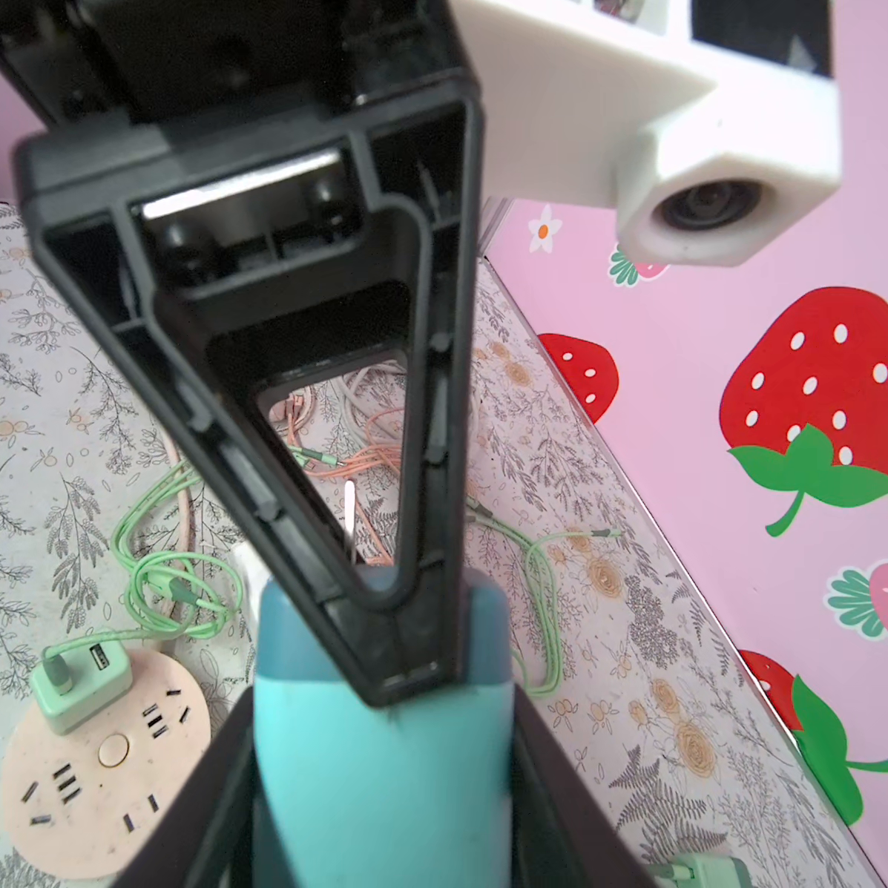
**Question:** Is the fingertip distance to the plug @ [377, 760] shorter than 0.009 m? True or false?
**Answer:** False

